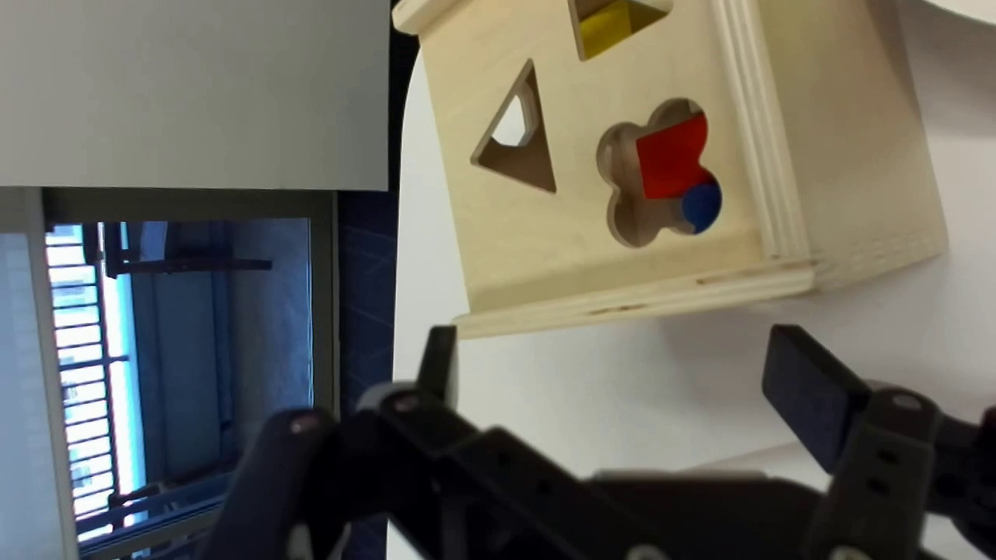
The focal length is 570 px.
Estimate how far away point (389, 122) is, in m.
2.118
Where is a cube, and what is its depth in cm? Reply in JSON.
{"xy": [576, 225], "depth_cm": 18.5}
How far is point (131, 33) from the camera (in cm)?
158.4
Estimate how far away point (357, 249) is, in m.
2.222
